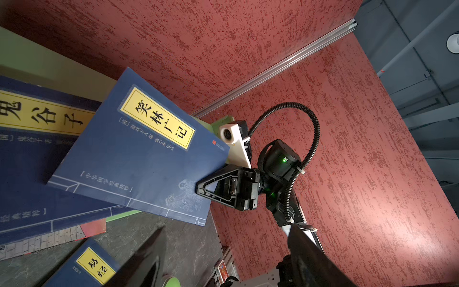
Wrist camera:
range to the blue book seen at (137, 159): 18.5 cm
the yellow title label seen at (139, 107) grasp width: 3.0 cm
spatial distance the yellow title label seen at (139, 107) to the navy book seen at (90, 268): 40.0 cm
